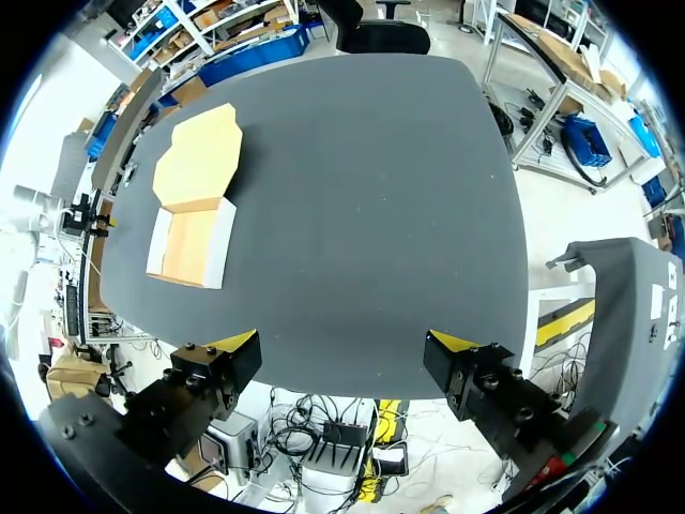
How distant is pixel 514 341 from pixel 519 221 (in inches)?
6.84

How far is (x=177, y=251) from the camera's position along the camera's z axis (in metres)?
0.362

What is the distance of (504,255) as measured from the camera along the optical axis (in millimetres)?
256

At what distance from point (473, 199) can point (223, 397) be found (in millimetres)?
342

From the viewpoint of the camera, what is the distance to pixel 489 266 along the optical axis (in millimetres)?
258

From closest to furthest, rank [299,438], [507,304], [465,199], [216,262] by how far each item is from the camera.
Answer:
[507,304], [465,199], [216,262], [299,438]

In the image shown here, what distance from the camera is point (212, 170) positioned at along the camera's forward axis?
1.025 ft

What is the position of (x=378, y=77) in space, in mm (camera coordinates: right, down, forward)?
(69, -370, 352)

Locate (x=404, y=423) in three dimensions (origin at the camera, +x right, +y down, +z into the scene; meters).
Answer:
(0.293, 0.820, 0.865)

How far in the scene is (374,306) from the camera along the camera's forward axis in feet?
0.911

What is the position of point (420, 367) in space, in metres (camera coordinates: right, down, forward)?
(0.096, 0.141, 0.252)

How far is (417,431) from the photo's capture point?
2.766ft

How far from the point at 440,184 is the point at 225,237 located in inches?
13.33

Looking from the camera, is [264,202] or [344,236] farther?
[264,202]

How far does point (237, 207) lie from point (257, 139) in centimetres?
14.5

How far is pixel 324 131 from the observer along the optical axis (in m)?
0.343

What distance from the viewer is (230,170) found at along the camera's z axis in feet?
0.999

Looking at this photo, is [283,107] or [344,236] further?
[283,107]

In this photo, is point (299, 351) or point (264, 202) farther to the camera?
point (264, 202)

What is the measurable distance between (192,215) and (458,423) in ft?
4.456

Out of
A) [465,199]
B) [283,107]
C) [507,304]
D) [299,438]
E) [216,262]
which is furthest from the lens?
[299,438]

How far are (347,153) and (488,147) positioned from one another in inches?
9.41

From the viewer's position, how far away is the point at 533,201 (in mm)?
903
